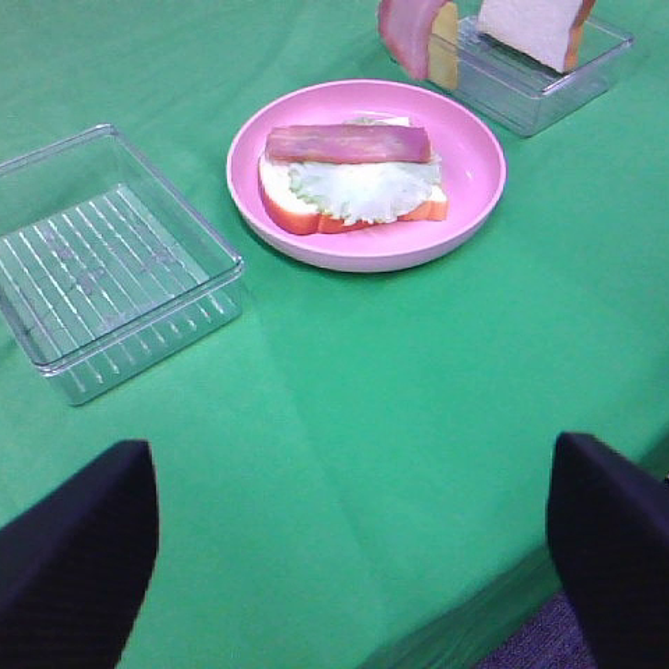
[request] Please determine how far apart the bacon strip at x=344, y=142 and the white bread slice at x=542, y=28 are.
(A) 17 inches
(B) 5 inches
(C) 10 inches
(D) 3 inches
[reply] (C) 10 inches
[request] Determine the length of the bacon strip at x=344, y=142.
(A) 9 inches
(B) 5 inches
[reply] (B) 5 inches
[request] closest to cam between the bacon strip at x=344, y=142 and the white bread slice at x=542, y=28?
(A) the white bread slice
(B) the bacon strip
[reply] (B) the bacon strip
